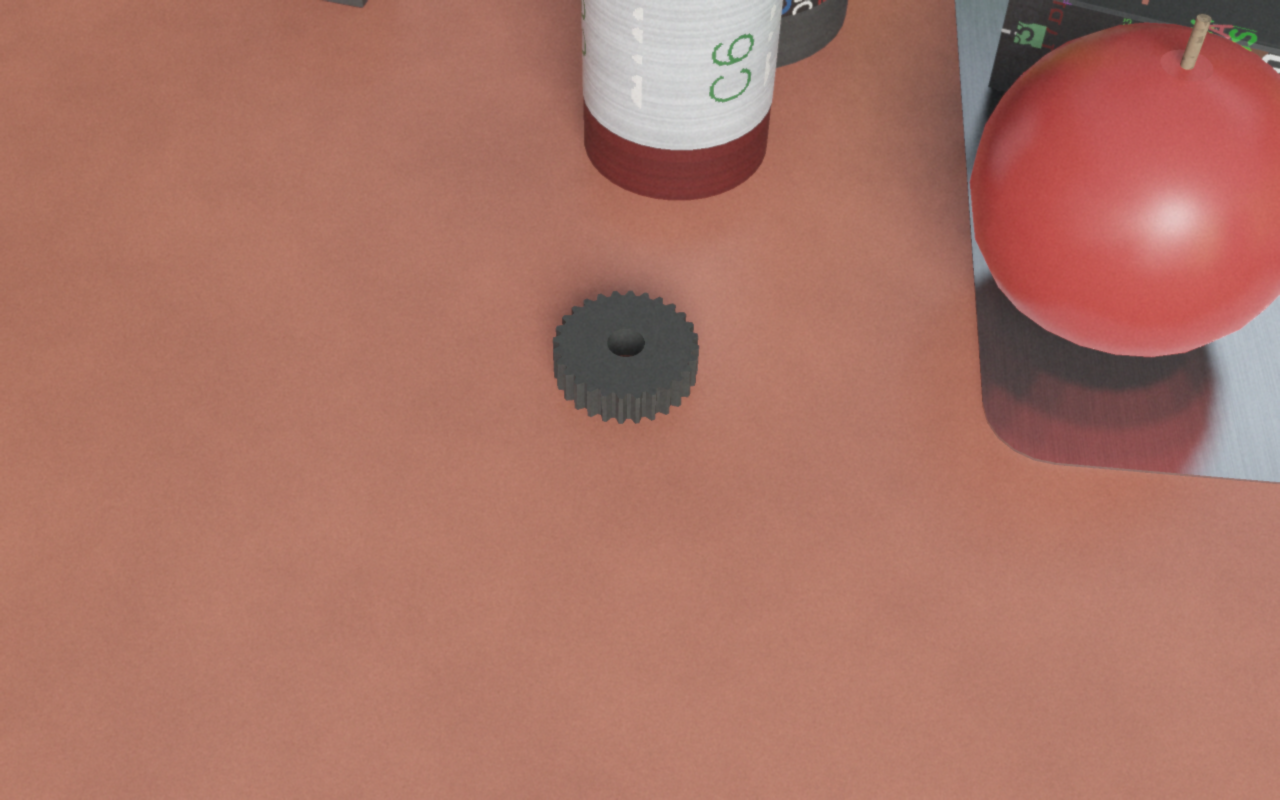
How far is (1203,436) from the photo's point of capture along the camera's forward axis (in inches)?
11.39

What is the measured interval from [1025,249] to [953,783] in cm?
10.0

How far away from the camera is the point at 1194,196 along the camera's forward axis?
0.26 meters

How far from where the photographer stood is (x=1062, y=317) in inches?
11.06

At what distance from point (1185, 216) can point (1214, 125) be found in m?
0.02

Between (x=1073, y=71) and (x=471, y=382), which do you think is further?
(x=471, y=382)

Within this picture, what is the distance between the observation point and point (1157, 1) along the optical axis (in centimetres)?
33.4

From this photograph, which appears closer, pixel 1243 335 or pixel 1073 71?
pixel 1073 71

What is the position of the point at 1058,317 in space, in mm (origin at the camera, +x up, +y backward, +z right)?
(16, -282, 80)

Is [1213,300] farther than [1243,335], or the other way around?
[1243,335]

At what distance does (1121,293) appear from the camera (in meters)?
0.27

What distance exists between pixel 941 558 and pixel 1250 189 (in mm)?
85

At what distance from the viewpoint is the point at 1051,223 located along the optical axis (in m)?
0.27

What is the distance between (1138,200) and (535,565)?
0.414 ft

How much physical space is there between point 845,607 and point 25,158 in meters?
0.21

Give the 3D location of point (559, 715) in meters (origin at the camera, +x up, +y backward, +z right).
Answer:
(-0.053, -0.248, -0.014)

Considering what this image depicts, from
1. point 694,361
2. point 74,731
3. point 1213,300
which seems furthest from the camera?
point 694,361

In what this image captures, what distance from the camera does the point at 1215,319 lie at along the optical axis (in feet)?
0.89

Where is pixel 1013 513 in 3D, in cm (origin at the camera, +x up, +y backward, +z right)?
(-2.1, -27.7, 7.1)

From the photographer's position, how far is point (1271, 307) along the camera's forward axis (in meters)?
0.31

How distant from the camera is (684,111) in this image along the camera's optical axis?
0.31 metres

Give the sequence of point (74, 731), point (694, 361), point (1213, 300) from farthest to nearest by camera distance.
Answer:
point (694, 361), point (1213, 300), point (74, 731)

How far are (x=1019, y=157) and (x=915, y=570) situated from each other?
79mm
